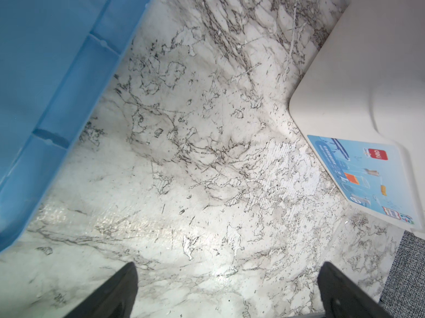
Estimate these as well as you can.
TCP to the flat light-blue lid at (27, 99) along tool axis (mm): 67
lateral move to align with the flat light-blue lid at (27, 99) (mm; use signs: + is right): -129
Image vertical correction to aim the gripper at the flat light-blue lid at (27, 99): up
